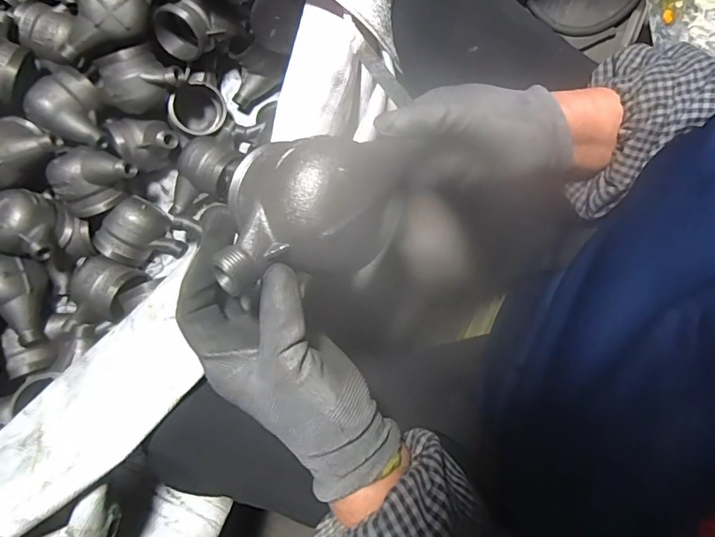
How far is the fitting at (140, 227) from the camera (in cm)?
69.7
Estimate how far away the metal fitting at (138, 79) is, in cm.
66.5
